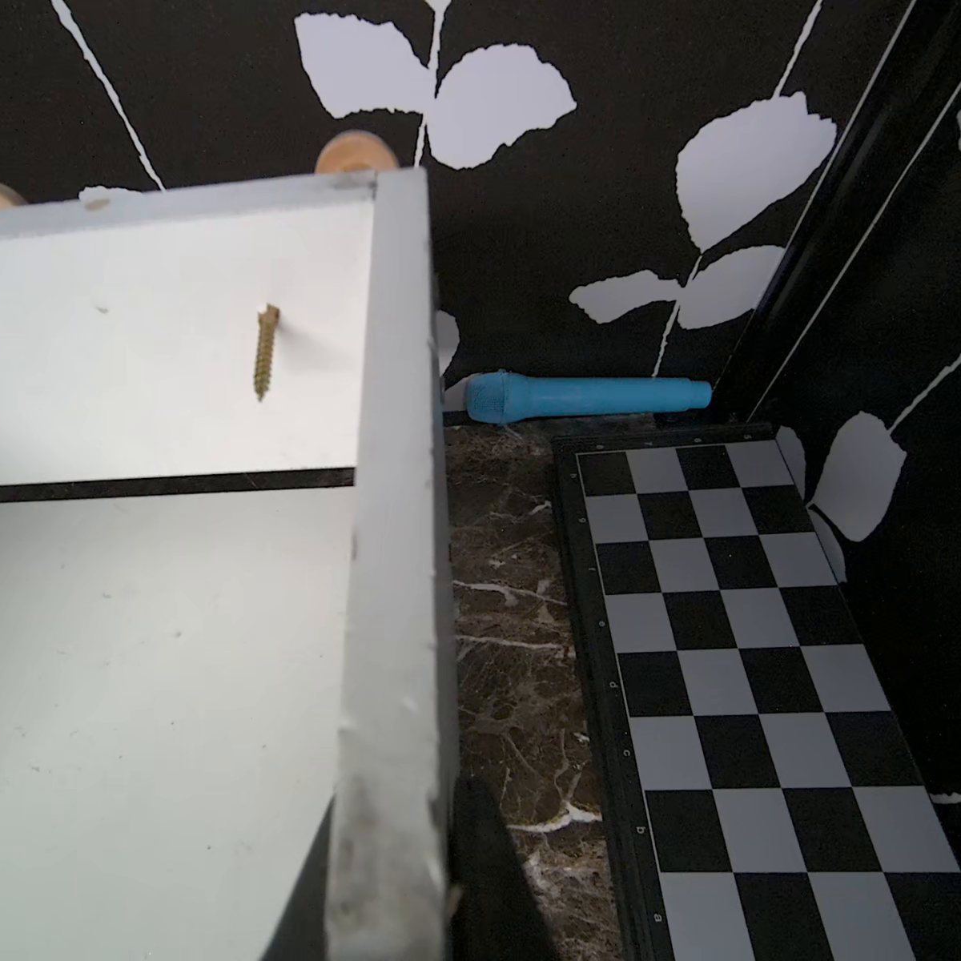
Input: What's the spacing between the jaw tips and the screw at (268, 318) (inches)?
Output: approximately 4.2 in
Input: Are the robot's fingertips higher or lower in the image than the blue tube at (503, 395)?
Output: lower
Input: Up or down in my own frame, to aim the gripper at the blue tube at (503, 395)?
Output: down
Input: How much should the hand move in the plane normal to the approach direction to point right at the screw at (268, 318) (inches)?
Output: left: 1.5 in, up: 2.5 in
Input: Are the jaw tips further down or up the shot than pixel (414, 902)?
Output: up
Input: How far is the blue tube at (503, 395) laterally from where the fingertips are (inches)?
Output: right: 3.3 in
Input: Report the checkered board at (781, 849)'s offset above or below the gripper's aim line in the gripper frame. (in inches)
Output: down: 8.6 in
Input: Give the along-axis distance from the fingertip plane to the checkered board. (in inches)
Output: approximately 5.1 in
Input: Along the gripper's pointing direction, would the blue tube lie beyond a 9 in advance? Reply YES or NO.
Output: YES
